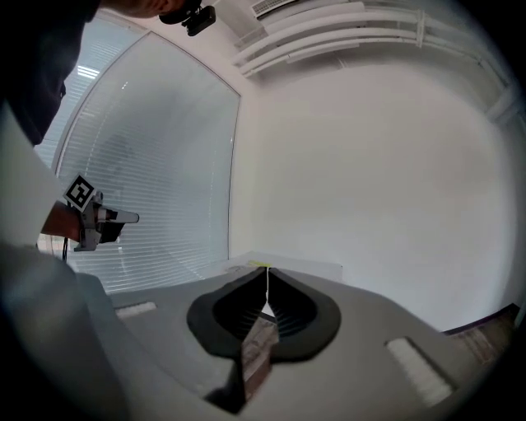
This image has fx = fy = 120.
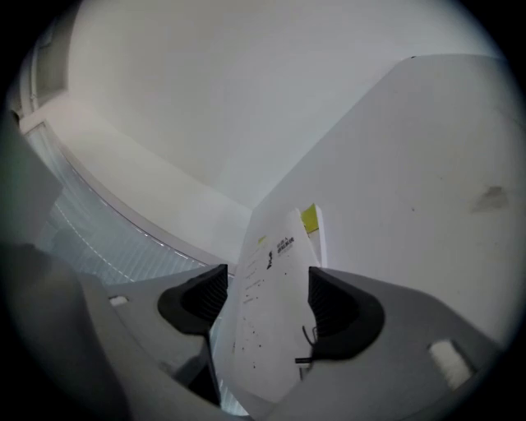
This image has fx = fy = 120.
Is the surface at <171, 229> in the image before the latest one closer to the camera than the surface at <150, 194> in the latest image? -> No.
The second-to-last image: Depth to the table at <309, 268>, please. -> 0.724m.
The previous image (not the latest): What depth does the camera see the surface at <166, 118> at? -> 0.535m.
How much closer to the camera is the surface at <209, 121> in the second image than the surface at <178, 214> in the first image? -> 0.360m.
